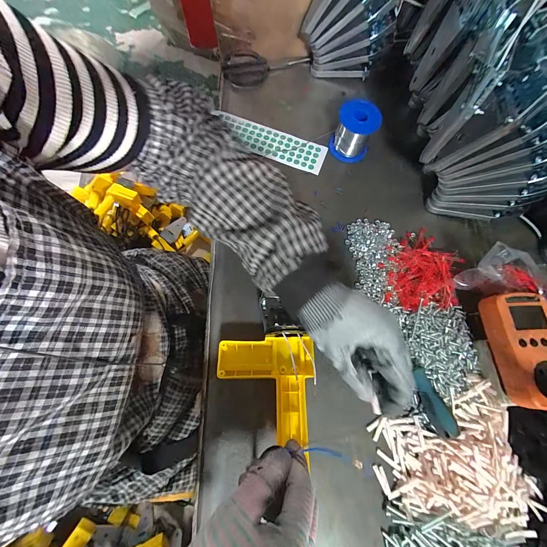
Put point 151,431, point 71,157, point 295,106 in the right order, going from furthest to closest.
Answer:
point 295,106, point 151,431, point 71,157

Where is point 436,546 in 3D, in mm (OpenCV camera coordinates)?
(177, 295, 279)

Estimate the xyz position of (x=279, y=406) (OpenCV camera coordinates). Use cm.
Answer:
(0.7, 15.2, 29.5)

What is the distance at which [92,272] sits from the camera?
185mm

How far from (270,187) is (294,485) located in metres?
0.26

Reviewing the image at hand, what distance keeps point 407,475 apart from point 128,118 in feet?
1.54

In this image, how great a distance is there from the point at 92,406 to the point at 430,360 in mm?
364

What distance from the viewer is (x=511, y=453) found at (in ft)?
0.98

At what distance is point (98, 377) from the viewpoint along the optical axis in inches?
7.56

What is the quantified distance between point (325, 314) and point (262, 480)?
13.8cm

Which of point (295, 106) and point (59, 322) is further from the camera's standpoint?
point (295, 106)

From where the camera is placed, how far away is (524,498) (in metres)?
0.29

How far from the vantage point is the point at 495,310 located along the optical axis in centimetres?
31.0

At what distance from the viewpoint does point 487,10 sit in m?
0.28

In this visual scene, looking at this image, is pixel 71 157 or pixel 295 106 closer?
pixel 71 157

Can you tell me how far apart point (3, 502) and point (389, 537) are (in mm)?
352

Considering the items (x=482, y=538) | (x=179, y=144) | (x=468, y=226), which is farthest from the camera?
(x=468, y=226)

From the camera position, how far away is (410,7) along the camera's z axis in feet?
1.25

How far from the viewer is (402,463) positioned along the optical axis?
1.002ft

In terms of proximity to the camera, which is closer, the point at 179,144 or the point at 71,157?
the point at 71,157

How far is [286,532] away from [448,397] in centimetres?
26.1

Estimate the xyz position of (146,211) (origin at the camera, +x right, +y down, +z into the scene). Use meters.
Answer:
(-0.520, -0.254, 1.054)

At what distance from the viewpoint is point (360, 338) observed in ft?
0.69
